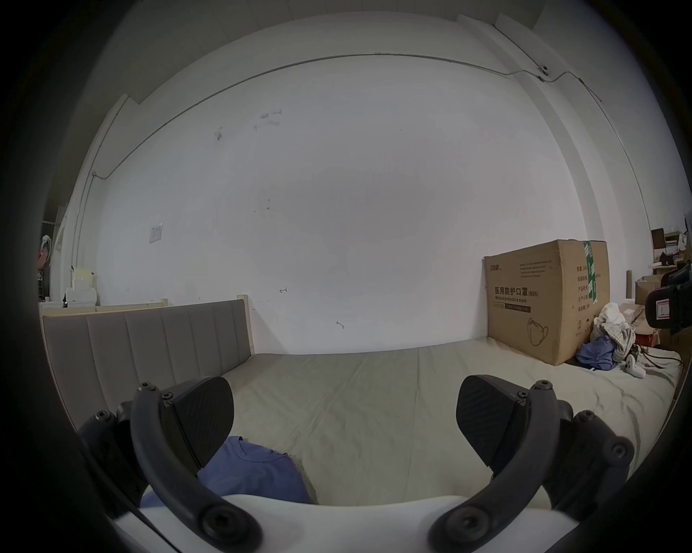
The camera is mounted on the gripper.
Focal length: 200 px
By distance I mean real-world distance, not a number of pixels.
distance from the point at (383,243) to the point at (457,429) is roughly 39.0 in
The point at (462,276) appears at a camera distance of 44.0 in.
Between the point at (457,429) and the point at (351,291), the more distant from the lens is the point at (351,291).
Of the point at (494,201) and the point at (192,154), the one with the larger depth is the point at (192,154).
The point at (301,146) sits 49.1 in from the camera.
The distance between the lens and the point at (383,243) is 46.1 in.
